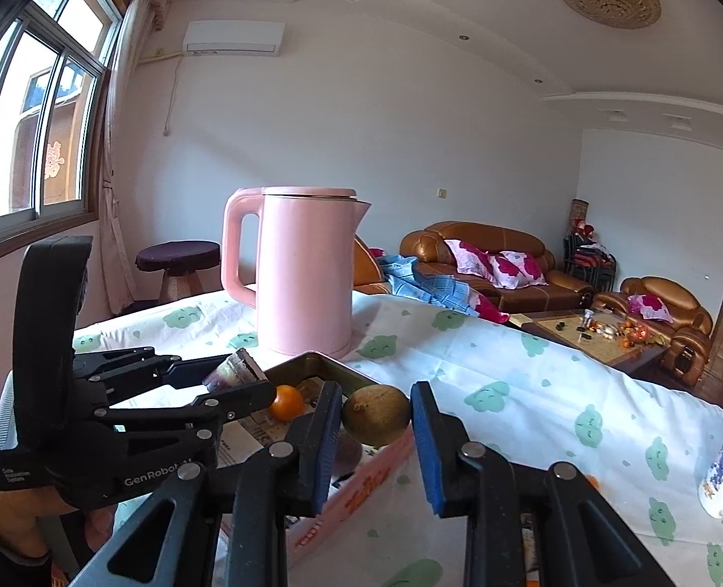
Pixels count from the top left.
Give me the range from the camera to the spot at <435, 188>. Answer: 283.5 cm
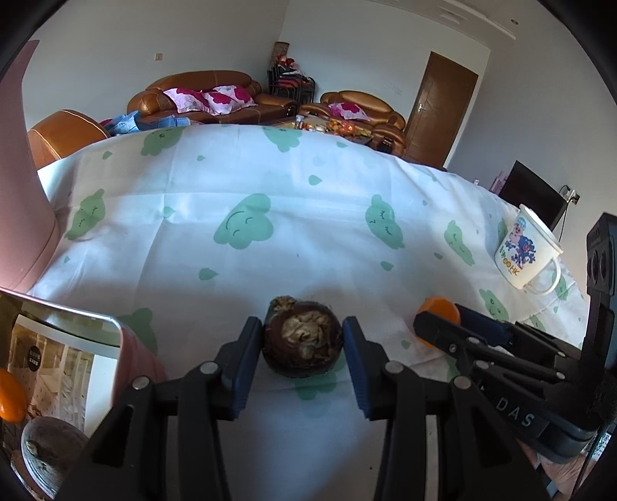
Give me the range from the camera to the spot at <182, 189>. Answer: 19.5 cm
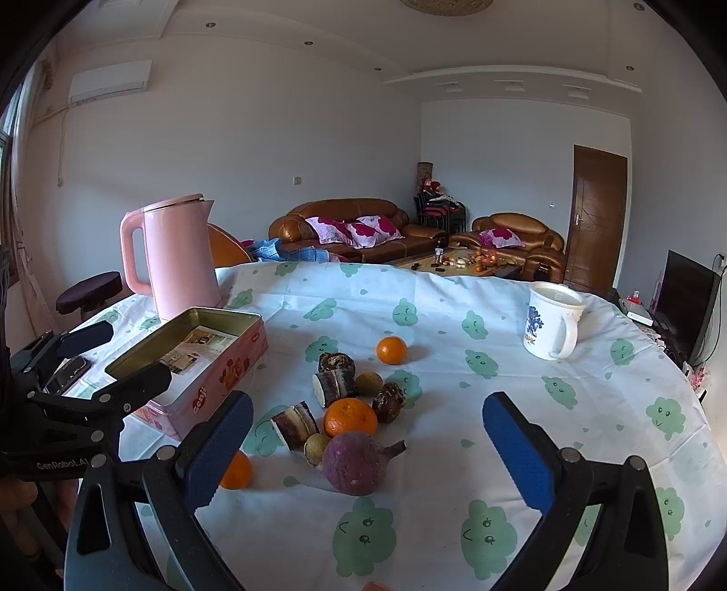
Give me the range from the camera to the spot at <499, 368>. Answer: 33.9 cm
